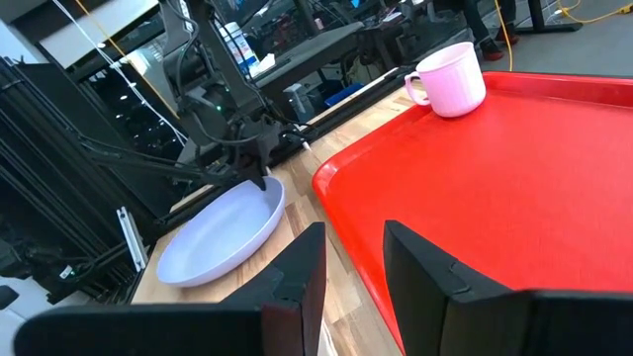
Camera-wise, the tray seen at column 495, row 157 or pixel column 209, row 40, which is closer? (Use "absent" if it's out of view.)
The tray seen at column 495, row 157, it seems.

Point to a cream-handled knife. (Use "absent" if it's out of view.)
absent

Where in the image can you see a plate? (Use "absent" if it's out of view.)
column 218, row 236

